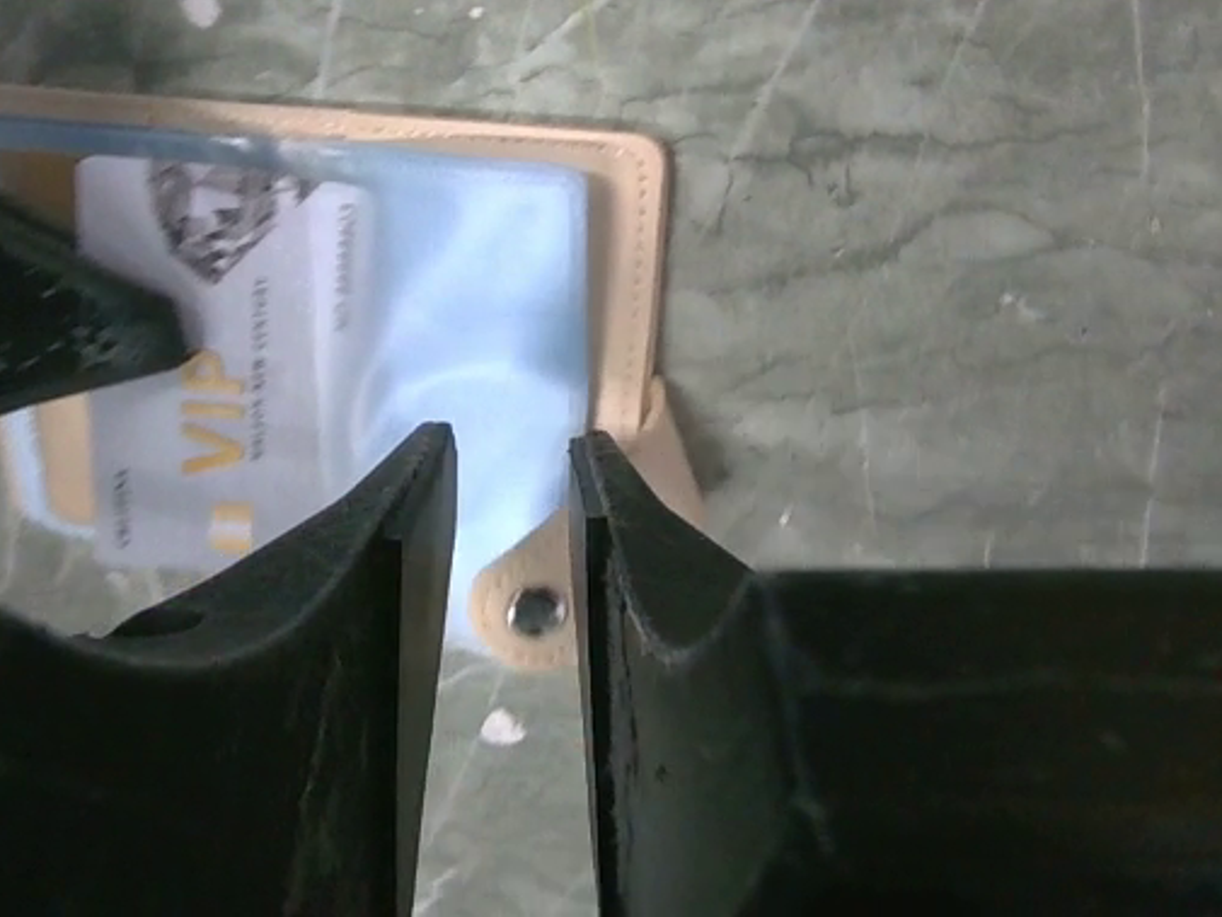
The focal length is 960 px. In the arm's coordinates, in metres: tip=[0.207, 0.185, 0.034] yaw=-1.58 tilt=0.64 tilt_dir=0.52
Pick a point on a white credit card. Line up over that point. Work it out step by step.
White credit card: at (218, 388)
Spot straight below the gripper: (571, 389)
Error right in the image ~ -0.073 m
Error up in the image ~ -0.009 m
Image right, in the arm's axes = (cos(yaw), sin(yaw)) = (cos(-1.58), sin(-1.58)) = (-0.009, -1.000)
Image up, in the arm's axes = (-sin(yaw), cos(yaw)) = (1.000, -0.009)
Move = error right * image right + error up * image up = -0.073 * (-0.009, -1.000) + (-0.009) * (1.000, -0.009) = (-0.008, 0.073) m
New position = tip + move = (0.207, 0.185) + (-0.008, 0.073) = (0.199, 0.258) m
Distance to move = sqrt((-0.008)**2 + 0.073**2) = 0.073 m
Lined up already (within 0.02 m)? 0.073 >= 0.02, so no
